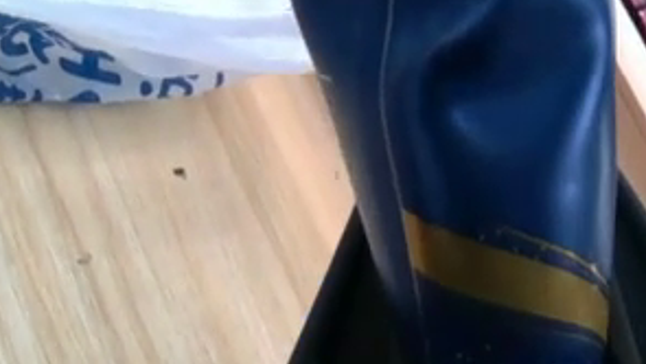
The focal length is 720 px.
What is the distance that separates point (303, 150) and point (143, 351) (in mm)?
177

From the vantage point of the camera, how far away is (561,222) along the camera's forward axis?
0.063 m

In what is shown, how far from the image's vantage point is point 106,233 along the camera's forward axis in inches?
8.67

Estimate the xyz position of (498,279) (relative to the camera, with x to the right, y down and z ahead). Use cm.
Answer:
(1.7, 0.9, 6.6)

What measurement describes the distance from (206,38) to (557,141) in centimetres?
14.9

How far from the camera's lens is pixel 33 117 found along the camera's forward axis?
21.9cm

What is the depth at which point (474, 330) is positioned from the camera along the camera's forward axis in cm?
6.9

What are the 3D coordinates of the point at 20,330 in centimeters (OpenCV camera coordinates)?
(-7.0, 3.5, 18.1)

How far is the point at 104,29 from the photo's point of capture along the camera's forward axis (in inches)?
6.81

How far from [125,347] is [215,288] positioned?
5.0 centimetres

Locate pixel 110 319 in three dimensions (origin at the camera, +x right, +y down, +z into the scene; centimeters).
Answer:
(-5.6, 3.8, 20.5)

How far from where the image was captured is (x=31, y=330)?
0.600ft

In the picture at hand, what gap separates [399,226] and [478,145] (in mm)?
12

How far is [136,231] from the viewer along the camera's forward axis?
0.233m

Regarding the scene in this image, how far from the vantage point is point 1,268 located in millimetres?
185

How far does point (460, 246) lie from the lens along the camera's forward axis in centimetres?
6.5

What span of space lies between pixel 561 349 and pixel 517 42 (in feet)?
0.102
